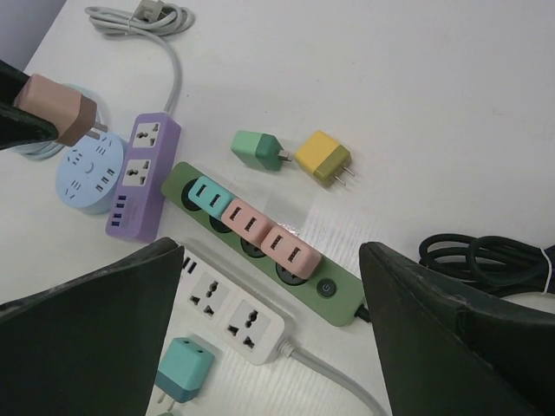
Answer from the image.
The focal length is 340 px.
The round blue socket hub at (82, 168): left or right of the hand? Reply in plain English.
Looks like left.
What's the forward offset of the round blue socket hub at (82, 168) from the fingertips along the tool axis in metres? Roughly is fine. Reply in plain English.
Around 0.23 m to go.
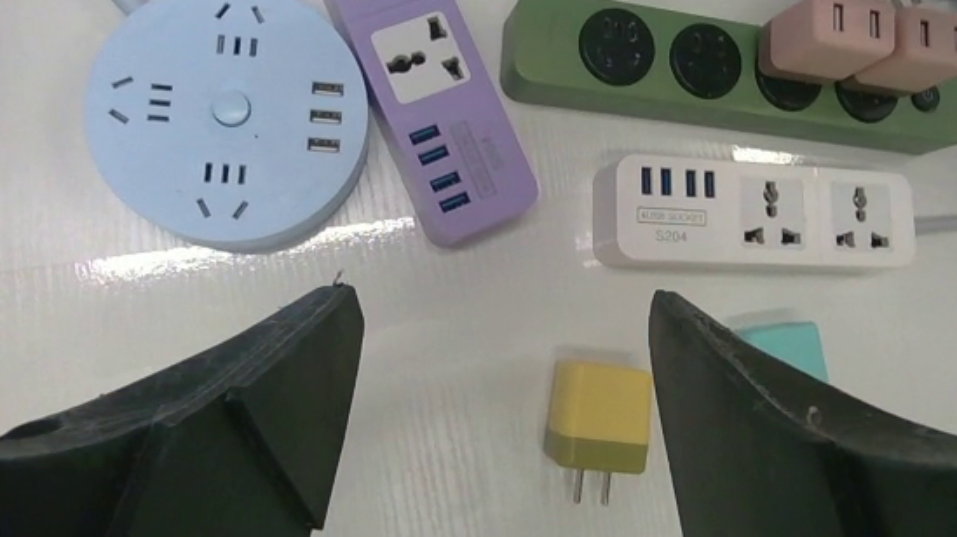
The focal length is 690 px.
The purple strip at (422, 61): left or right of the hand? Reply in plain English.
Looks like left.
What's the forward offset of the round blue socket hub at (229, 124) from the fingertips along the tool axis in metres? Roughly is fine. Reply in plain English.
Around 0.12 m to go.
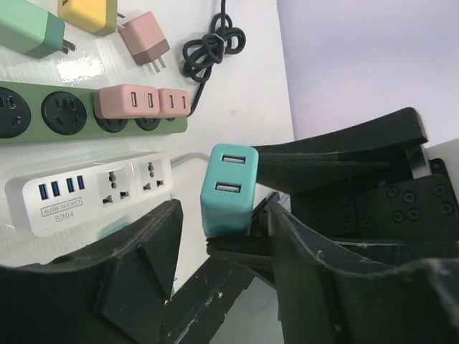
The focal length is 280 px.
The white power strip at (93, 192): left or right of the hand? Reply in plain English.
Looks like left.
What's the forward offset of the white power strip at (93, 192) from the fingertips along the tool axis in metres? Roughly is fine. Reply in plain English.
Around 0.07 m to go.
